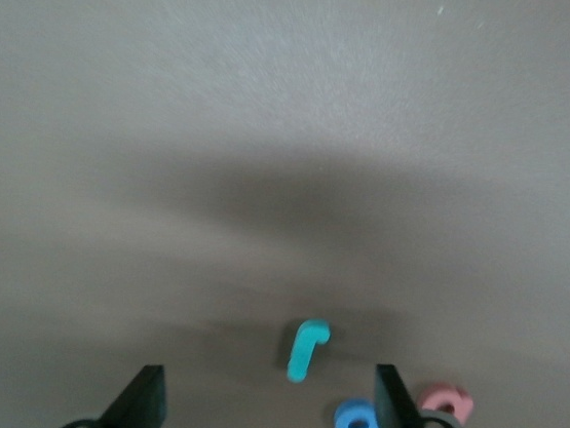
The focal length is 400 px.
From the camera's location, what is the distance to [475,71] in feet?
0.565

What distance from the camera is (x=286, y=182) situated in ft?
0.608

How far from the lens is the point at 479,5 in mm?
166

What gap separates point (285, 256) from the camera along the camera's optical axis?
193mm

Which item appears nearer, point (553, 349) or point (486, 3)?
point (486, 3)

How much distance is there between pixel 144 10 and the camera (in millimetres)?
171

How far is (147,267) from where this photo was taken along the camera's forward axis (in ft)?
0.645

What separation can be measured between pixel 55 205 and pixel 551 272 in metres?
0.243

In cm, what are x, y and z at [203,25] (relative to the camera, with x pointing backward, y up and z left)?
(-17.2, 8.0, 3.4)

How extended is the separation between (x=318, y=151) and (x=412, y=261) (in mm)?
70

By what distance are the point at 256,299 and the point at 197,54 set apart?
11.6 cm

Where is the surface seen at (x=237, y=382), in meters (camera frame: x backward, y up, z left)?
(-0.210, -0.090, 0.025)

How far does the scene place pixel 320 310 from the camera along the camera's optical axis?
199mm

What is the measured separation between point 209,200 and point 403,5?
0.120m

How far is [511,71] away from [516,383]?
0.159 meters

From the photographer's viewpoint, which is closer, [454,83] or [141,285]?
[454,83]

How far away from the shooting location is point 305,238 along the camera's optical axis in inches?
7.52

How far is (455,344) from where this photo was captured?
201 mm

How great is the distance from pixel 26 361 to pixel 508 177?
0.261 m

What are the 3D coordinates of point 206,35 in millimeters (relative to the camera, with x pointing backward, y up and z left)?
(-172, 76, 33)

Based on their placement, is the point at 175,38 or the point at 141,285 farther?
the point at 141,285
